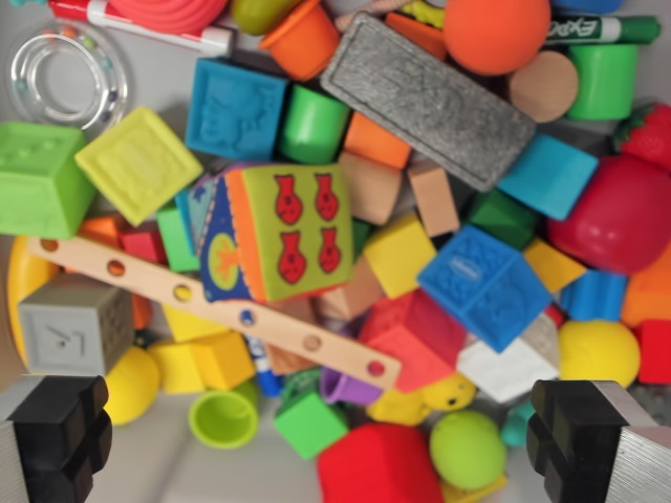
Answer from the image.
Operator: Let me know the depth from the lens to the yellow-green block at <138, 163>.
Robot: Maybe 34.0 cm.
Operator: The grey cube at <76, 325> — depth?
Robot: It's roughly 35.4 cm from the lens.
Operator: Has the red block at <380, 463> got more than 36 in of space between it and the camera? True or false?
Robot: False.
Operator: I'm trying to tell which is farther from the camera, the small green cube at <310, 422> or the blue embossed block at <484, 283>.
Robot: I'd go with the small green cube.
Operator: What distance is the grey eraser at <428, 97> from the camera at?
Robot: About 32.2 cm.
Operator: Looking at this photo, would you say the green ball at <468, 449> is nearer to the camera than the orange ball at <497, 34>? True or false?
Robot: False.
